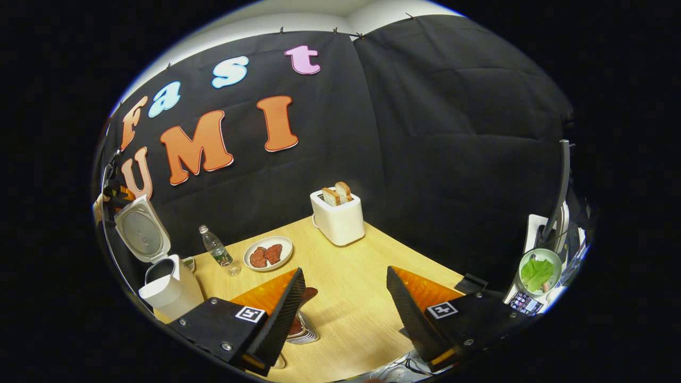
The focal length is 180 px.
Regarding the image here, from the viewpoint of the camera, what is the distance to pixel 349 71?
74.3 centimetres

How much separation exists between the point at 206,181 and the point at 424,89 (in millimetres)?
1107

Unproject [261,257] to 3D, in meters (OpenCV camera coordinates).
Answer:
(-0.293, 0.253, 0.530)

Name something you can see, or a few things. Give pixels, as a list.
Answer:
- rice cooker (170, 290)

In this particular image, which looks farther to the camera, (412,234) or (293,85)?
(412,234)

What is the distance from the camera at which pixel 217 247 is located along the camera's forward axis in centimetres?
41.6

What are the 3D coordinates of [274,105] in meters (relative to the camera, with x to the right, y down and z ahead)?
(-0.319, -0.481, 0.653)

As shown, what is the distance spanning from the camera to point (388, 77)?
67.7 centimetres

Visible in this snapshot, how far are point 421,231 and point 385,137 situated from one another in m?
0.617

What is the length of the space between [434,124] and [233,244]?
3.647 ft

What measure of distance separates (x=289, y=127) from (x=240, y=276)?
0.746 metres

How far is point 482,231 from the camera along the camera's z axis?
22.21 inches

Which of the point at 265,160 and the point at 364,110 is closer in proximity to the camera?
the point at 265,160

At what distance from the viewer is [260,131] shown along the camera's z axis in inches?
26.18

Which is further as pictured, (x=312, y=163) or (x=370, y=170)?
(x=370, y=170)

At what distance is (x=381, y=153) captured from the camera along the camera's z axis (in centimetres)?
94.8

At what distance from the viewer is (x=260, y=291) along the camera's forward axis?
9.3 cm

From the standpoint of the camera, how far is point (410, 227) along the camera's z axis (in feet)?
3.002
